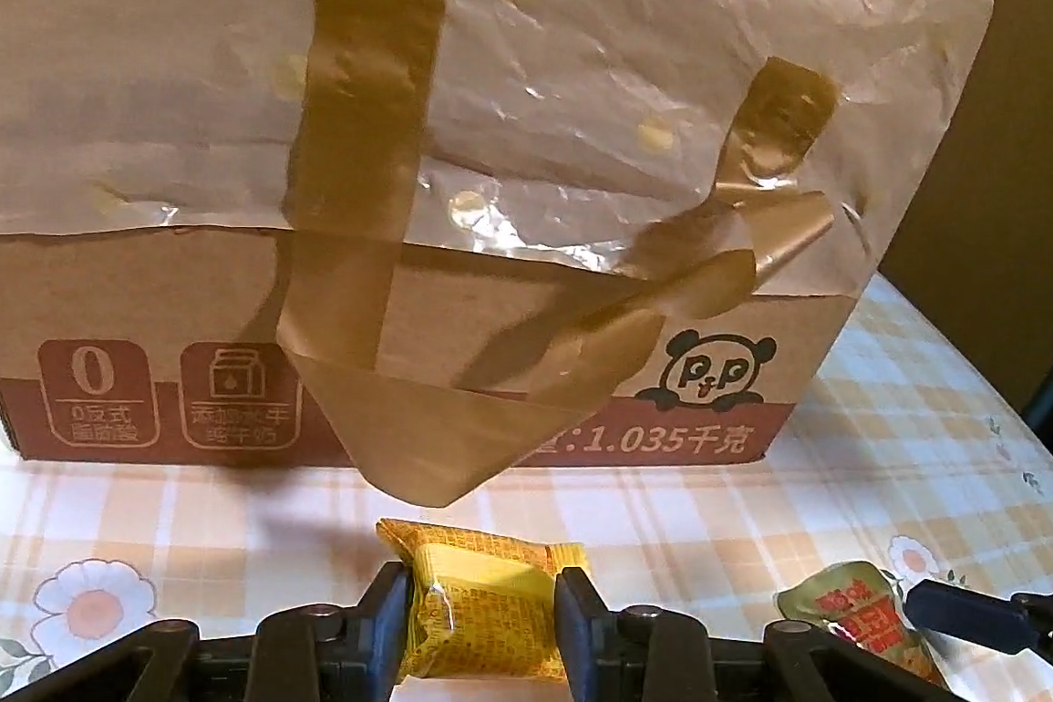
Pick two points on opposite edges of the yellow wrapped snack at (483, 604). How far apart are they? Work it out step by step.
Real size ≈ 3.4 cm
Edge pixels: (483, 532), (483, 678)
Size in pixels = 678 − 532 = 146 px
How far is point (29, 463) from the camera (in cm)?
19.9
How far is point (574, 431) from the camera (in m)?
0.239
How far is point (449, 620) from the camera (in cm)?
13.8
